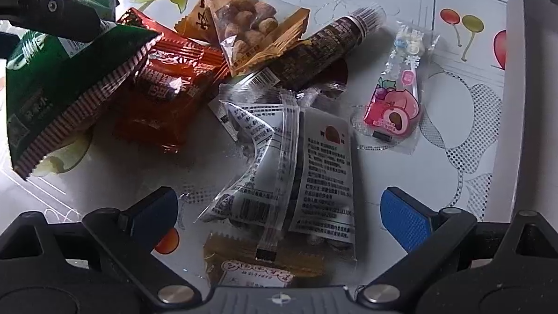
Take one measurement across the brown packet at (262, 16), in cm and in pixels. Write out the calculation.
Actual span ≈ 5.1 cm
Endpoints: (217, 35), (292, 5)
Apparent span = √((292 − 217)² + (35 − 5)²) = 81 px
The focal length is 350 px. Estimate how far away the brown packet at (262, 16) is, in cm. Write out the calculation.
Distance = focal length × actual span ÷ apparent span = 350 × 5.1 ÷ 81 = 22.0 cm
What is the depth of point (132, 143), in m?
0.211
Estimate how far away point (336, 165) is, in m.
0.182
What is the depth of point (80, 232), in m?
0.074
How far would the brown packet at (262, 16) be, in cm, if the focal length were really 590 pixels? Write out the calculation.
Distance = focal length × actual span ÷ apparent span = 590 × 5.1 ÷ 81 = 37.1 cm
